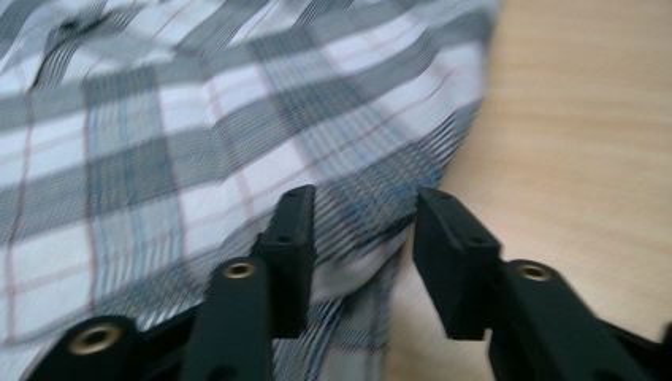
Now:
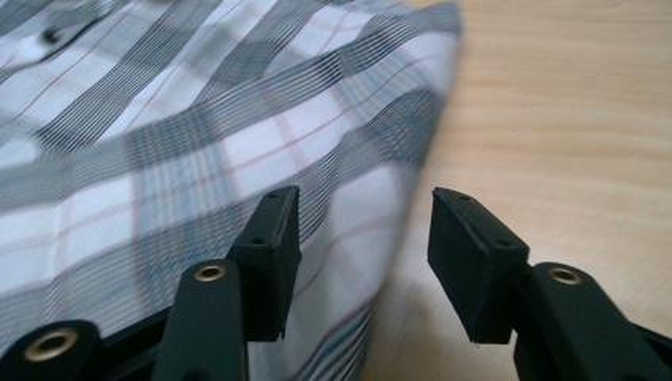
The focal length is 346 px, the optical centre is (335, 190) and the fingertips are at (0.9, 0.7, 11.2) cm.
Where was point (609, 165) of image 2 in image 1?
[632, 135]
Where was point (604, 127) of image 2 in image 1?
[627, 104]
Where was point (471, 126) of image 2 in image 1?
[511, 99]
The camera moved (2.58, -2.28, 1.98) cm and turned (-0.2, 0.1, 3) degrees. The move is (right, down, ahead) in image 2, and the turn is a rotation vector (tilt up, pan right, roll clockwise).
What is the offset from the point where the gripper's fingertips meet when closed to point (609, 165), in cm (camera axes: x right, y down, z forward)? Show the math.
Match in image 1: (632, 135)
Lens distortion: small
Corrected for the turn = (632, 135) rotated by (0.2, -0.1, -3) degrees = (628, 118)
Parallax in y = 118 - 165 = -47 px
Pixels from centre = 118 - 190 = -72 px
Depth = (focal length * move down - pixels from centre * move ahead) / parallax = (346 * (-2.28) - (-72) * 1.98) / (-47) = (-788.88 - (-142.56)) / (-47) = -646.32 / (-47) = 13.8 cm
Right of the camera ≈ 11.1 cm
Down from the camera ≈ -1.0 cm
From the fingertips = (right, down, depth) - fingertips = (11.1, -1.0, 13.8) - (0.9, 0.7, 11.2) = (10.2, -1.7, 2.6) cm
Between the fingers? no
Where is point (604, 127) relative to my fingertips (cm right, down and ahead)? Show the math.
Match in image 1: (627, 104)
Lens distortion: small
Corrected for the turn = (627, 104) rotated by (0.2, -0.1, -3) degrees = (621, 88)
Parallax in y = 88 - 127 = -39 px
Pixels from centre = 88 - 190 = -102 px
Depth = (focal length * move down - pixels from centre * move ahead) / parallax = (346 * (-2.28) - (-102) * 1.98) / (-39) = (-788.88 - (-201.96)) / (-39) = -586.92 / (-39) = 15.0 cm
Right of the camera ≈ 11.8 cm
Down from the camera ≈ -2.8 cm
From the fingertips = (right, down, depth) - fingertips = (11.8, -2.8, 15.0) - (0.9, 0.7, 11.2) = (10.9, -3.5, 3.8) cm
Between the fingers? no
